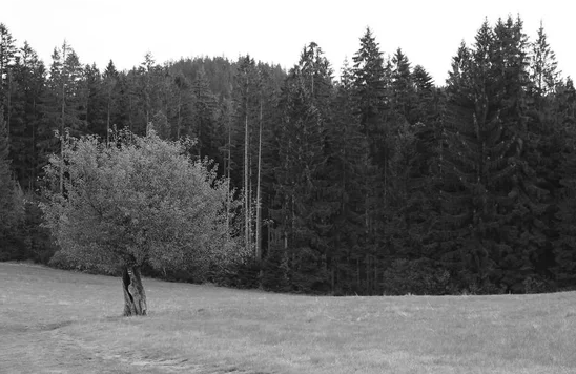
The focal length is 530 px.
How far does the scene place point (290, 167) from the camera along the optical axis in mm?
71327

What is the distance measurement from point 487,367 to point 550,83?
75109mm

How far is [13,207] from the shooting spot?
77.4 m

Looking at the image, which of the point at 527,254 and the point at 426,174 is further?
the point at 426,174

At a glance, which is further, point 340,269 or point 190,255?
point 340,269

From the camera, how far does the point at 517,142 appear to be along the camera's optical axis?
5949 cm

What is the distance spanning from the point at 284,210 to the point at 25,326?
43.9 metres

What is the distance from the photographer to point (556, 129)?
2504 inches

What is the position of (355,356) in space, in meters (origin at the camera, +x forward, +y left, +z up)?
(15.89, -2.03, -5.09)

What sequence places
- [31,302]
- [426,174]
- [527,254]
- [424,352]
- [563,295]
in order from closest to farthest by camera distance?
[424,352]
[563,295]
[31,302]
[527,254]
[426,174]

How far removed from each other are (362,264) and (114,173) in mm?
52669

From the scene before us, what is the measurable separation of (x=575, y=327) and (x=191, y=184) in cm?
1943

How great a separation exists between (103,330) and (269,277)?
46.5m

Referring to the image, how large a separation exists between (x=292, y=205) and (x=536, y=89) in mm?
35337

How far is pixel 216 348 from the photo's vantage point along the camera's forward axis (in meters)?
18.5

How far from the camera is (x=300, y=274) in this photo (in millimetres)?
67591

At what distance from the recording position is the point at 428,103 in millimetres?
73602

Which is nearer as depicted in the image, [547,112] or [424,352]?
[424,352]

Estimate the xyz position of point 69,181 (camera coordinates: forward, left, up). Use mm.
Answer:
(29803, 12289, 325)

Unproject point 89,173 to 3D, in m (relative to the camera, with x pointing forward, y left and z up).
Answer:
(27.97, 10.48, 0.69)

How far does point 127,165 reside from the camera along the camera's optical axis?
2788 centimetres

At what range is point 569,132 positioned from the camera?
61.0 m

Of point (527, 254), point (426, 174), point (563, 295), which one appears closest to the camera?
point (563, 295)
